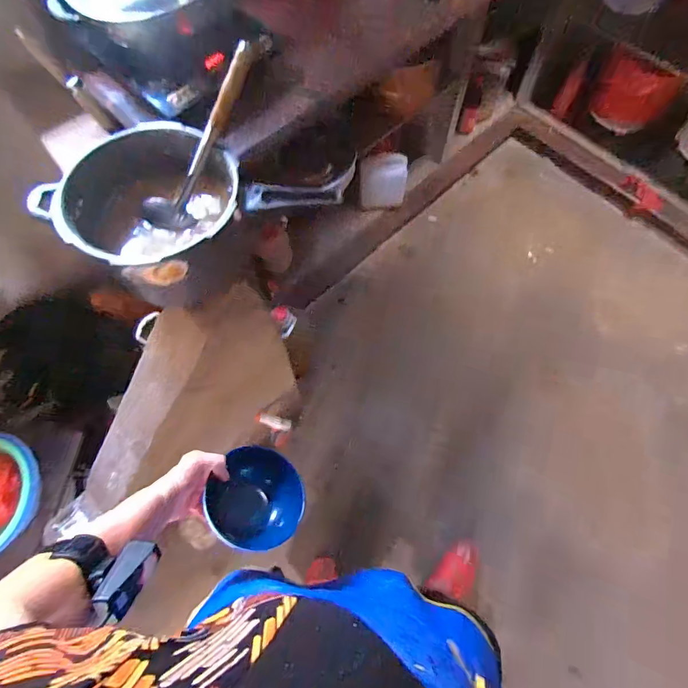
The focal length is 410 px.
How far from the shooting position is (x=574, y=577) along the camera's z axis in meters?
1.353

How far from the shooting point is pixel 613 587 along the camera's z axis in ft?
4.278

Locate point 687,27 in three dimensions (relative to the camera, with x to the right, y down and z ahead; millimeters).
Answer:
(1123, -1037, 1339)

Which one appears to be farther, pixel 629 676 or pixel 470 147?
pixel 470 147

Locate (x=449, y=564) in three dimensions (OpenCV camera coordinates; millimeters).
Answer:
(301, 631, 1174)

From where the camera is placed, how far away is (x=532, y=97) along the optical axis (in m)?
1.736

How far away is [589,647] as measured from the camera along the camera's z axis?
1245 mm

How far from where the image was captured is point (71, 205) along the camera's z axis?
0.619 m

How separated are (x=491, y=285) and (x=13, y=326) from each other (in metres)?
1.806

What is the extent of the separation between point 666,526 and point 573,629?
17.18 inches

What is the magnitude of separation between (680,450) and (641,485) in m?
0.165

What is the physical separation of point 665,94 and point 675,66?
89mm

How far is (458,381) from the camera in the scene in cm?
172.0

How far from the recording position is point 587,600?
1320mm

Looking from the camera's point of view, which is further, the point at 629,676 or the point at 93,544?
the point at 629,676

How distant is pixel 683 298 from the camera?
1475mm

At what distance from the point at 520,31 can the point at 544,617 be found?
2117 mm

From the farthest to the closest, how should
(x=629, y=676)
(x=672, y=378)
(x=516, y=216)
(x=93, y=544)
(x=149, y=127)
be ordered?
1. (x=516, y=216)
2. (x=672, y=378)
3. (x=629, y=676)
4. (x=149, y=127)
5. (x=93, y=544)

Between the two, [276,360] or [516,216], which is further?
[516,216]

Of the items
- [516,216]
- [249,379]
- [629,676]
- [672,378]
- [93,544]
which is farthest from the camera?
[516,216]

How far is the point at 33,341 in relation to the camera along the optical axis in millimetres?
1469

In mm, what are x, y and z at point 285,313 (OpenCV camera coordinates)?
(-164, -86, 1147)

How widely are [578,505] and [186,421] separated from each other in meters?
1.369
